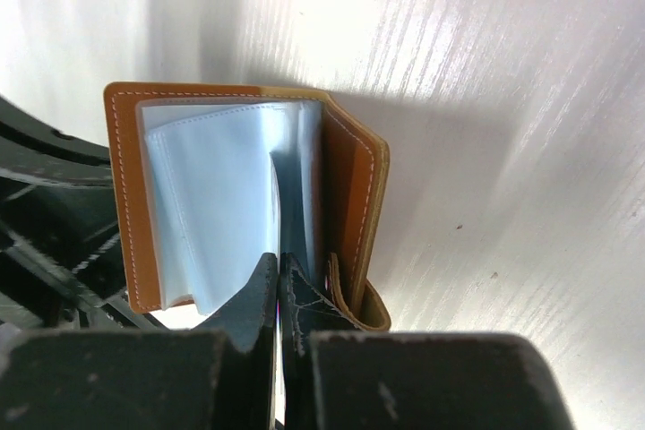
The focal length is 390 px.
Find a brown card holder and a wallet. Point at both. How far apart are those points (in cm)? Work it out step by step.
Brown card holder: at (355, 150), depth ≈ 13.0 cm
Wallet: at (249, 165), depth ≈ 14.3 cm
Offset in the image plane ≈ 3.7 cm
Depth offset = 14.3 − 13.0 = 1.3 cm
Distance = √(offset in the image plane² + depth offset²) = √(3.7² + 1.3²) = 3.9 cm
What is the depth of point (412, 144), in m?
0.141
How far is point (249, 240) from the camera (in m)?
0.151
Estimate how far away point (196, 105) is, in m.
0.133
